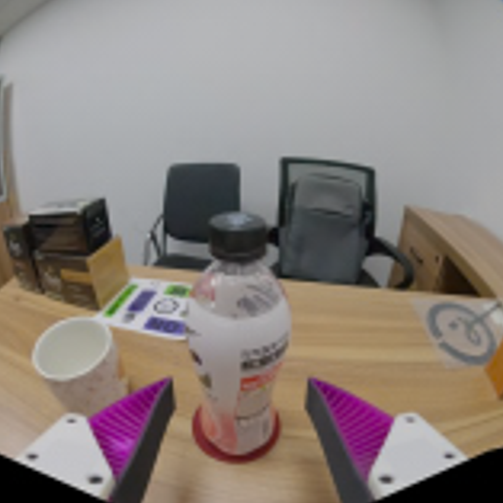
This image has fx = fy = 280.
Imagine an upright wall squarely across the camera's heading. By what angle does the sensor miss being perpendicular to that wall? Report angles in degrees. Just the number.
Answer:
65
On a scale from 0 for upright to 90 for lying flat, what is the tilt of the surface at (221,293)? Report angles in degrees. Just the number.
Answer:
32
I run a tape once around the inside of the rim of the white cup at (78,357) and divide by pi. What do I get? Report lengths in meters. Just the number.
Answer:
0.084
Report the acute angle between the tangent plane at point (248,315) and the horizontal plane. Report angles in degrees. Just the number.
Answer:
57
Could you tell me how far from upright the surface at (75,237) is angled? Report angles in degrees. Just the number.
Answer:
1
